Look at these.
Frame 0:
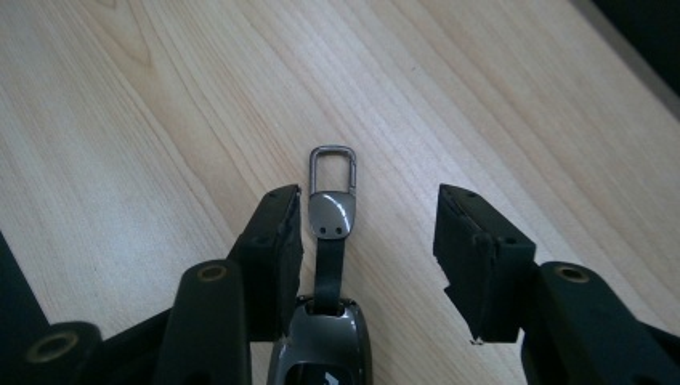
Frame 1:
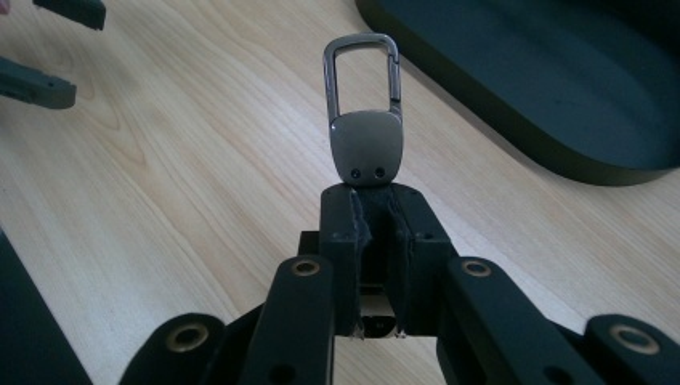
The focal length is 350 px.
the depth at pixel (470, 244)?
0.221 meters

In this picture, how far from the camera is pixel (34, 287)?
0.223 meters

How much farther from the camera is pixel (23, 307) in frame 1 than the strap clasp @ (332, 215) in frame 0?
0.069 meters

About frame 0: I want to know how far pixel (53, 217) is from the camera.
0.161 meters

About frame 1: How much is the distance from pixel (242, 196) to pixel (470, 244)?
0.154 meters

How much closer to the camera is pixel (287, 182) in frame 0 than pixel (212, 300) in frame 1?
0.054 meters

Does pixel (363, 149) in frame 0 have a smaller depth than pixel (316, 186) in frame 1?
yep

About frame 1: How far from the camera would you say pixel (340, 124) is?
0.104 meters

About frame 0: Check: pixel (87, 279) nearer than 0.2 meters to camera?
yep

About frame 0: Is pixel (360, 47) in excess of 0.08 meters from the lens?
yep

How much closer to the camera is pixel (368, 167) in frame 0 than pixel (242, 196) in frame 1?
0.077 meters

